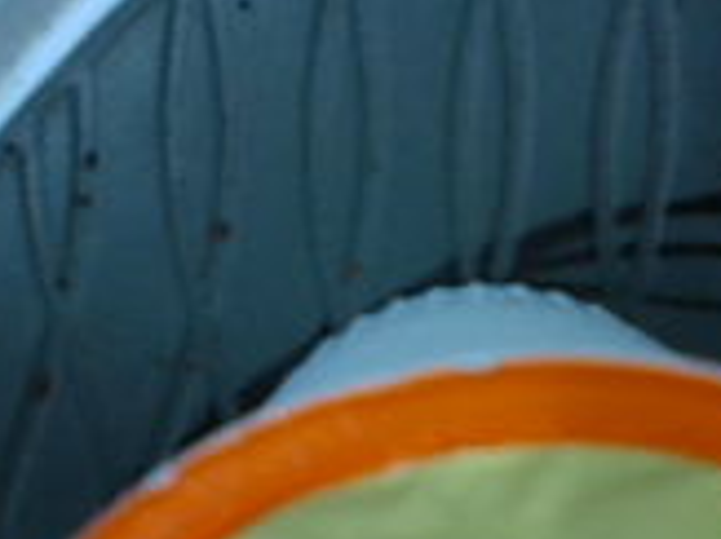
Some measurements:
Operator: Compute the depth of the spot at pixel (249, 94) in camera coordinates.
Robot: 9.3 cm.
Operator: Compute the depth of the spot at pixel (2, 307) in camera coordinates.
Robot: 9.7 cm.
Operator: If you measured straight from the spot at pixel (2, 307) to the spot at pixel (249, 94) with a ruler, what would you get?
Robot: 2.3 cm.
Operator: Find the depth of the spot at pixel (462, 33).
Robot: 9.1 cm.
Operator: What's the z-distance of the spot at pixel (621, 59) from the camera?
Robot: 9.1 cm.
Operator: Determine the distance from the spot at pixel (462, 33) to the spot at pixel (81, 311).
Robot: 3.3 cm.
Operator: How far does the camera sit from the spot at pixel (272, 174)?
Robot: 9.4 cm.
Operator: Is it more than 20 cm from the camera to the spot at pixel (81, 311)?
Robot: No.
